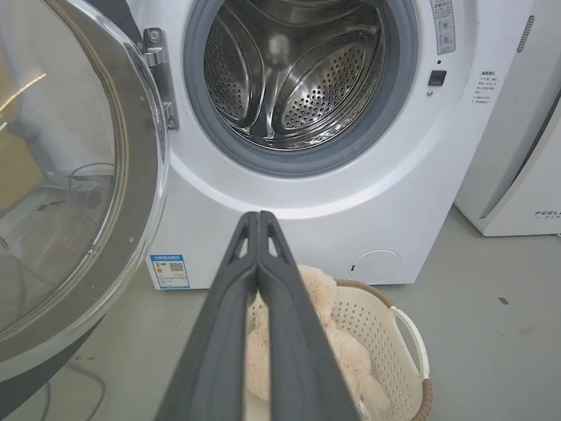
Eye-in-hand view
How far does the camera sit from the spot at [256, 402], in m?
about 0.431 m
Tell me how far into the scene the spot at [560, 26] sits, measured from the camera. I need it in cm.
about 57.5 cm
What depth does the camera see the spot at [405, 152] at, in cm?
about 49.8 cm
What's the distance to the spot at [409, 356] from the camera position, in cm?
about 42.9 cm
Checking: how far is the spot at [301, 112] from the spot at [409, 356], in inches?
about 24.3 in
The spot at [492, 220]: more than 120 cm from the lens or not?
no
